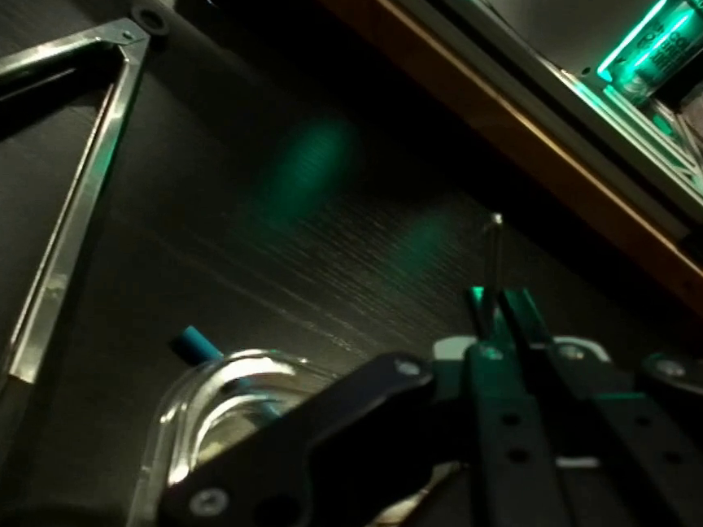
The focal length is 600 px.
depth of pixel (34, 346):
7 in
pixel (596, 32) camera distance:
18 in
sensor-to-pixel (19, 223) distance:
9 in
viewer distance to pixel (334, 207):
14 in
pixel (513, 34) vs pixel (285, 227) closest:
pixel (285, 227)
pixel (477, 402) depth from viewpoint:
4 in
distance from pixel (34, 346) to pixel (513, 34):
16 in
